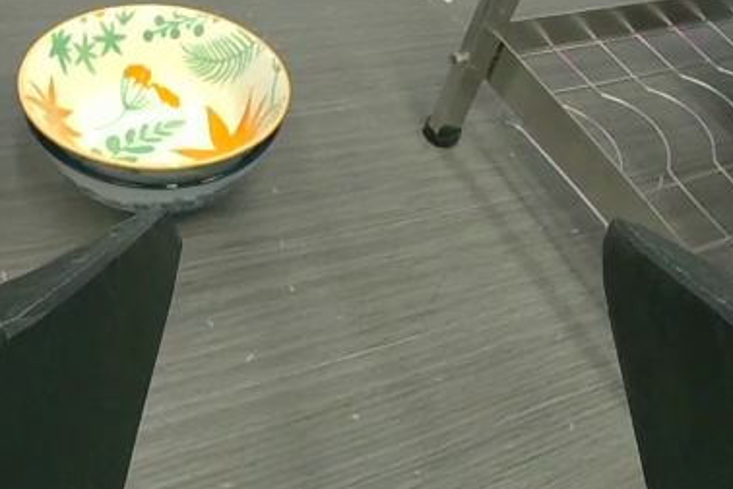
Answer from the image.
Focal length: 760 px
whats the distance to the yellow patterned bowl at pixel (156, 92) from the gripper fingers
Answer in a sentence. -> The yellow patterned bowl at pixel (156, 92) lies roughly 11.4 inches from the fingertips.
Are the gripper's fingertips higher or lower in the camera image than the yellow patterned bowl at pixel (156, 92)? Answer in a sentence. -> The gripper's fingertips are lower in the camera image.
